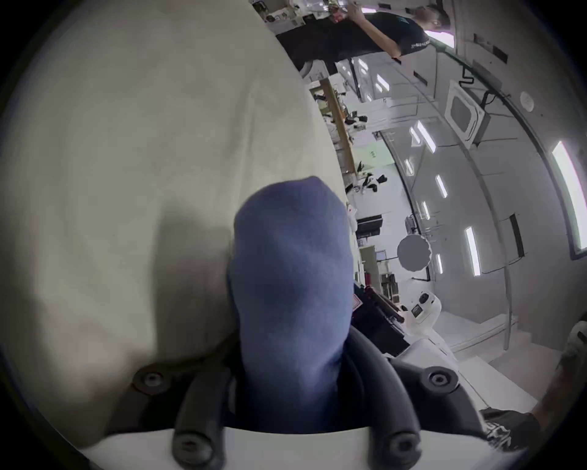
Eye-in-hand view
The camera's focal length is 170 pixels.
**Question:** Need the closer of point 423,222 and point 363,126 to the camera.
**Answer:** point 363,126

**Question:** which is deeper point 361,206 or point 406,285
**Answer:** point 406,285

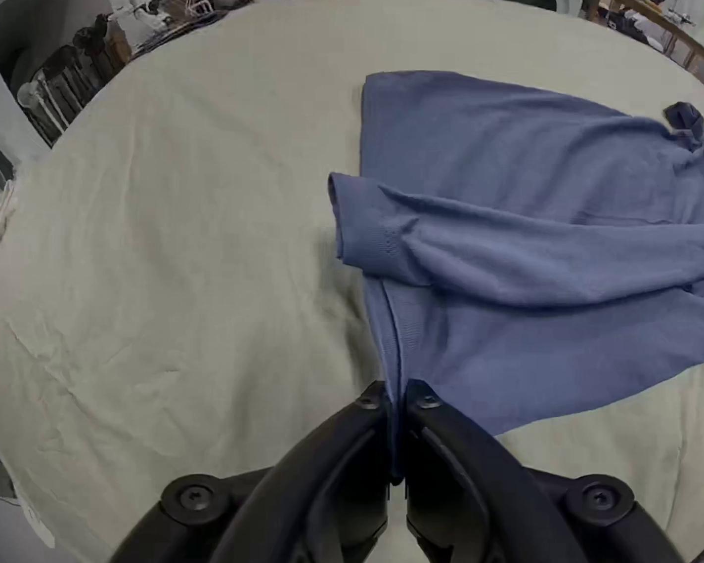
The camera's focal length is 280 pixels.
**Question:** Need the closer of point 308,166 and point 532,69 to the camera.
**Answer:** point 308,166

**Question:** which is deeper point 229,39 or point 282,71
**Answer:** point 229,39

